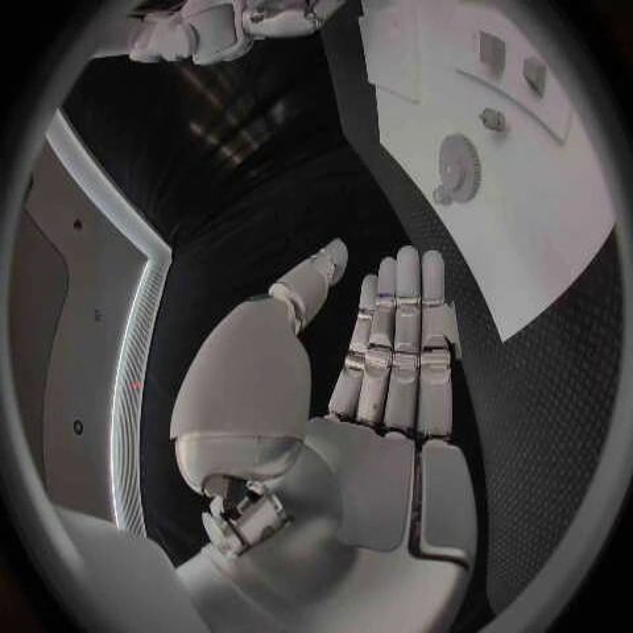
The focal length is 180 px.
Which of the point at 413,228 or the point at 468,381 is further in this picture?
the point at 413,228

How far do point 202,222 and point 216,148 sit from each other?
696mm

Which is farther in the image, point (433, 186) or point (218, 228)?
point (218, 228)

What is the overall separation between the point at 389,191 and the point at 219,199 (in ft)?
5.587

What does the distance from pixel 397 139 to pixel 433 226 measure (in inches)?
5.62

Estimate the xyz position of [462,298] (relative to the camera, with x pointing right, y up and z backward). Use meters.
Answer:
(0.212, 0.021, -0.217)

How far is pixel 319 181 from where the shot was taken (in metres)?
1.402

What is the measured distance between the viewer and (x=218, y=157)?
1109 millimetres

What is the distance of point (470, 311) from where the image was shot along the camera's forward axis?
0.203 metres

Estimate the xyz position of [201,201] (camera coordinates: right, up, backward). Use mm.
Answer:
(-1130, 877, -1349)

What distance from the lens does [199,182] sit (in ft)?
3.929

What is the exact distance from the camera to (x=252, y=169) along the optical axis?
1350 mm

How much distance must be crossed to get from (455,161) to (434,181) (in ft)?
0.260

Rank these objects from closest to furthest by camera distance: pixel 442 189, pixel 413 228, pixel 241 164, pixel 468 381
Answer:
pixel 442 189 → pixel 468 381 → pixel 413 228 → pixel 241 164

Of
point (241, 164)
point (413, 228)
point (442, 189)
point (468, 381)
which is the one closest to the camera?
point (442, 189)

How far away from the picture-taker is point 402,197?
319mm

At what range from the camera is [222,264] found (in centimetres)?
134.8

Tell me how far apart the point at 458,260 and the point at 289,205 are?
144.7 cm

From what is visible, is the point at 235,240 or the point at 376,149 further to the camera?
the point at 235,240

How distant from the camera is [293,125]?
113.6 cm

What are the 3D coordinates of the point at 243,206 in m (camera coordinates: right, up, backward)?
(-0.745, 0.855, -1.524)

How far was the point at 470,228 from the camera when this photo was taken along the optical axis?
0.517ft

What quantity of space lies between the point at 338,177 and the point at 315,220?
1.466 feet
